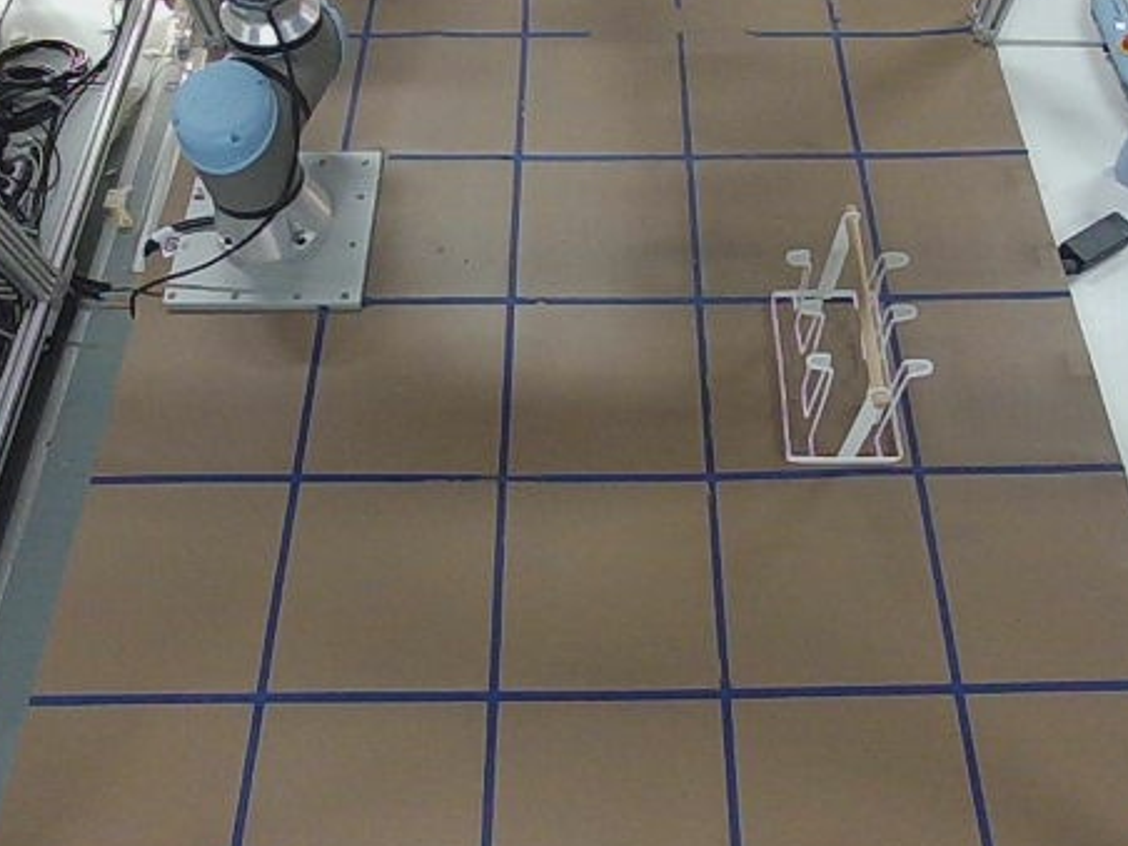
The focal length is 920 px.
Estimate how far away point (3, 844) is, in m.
0.88
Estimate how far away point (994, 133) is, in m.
1.31
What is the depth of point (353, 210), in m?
1.24
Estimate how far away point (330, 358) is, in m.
1.14
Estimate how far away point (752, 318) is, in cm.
116.5
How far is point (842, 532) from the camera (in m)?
1.03
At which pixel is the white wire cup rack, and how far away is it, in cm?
(839, 388), 111.4 cm
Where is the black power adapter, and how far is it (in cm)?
(1084, 248), 128.5 cm
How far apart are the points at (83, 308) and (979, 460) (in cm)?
194.4
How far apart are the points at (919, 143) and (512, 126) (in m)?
0.58
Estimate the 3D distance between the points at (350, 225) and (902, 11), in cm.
91.2
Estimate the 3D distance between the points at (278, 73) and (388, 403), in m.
0.41
